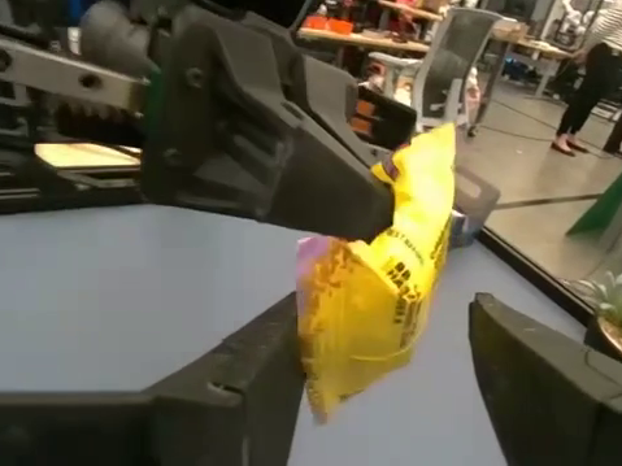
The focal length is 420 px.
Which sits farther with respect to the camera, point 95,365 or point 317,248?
point 95,365

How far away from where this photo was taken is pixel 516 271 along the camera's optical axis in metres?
0.535

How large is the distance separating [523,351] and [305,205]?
0.211ft

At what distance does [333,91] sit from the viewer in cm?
15.0

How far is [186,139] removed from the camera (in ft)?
0.413

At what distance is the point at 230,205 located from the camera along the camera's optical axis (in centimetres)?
12.8

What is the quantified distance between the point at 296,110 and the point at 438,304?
37.9cm

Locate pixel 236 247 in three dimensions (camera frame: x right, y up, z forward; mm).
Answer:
(-82, -16, 485)

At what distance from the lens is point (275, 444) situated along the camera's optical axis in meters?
0.079

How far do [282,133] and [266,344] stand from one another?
62mm

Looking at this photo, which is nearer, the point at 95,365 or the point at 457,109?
the point at 95,365

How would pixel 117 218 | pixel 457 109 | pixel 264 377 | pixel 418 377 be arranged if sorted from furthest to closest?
pixel 457 109 > pixel 117 218 > pixel 418 377 > pixel 264 377

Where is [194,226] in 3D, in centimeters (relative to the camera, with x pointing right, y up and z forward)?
(-13.5, 0.8, 50.7)

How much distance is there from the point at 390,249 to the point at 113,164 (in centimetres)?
55.2

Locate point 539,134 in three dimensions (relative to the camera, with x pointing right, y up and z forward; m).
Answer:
(2.552, 1.104, 4.447)

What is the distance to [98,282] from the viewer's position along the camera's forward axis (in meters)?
0.408

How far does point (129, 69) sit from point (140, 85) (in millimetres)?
10

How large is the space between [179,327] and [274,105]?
0.986ft

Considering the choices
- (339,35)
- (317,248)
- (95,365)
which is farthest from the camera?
(339,35)

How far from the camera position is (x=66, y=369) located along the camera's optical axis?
12.87 inches

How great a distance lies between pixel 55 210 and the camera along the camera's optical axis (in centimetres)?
49.0

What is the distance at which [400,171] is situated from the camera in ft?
0.354

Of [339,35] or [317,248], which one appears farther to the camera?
[339,35]
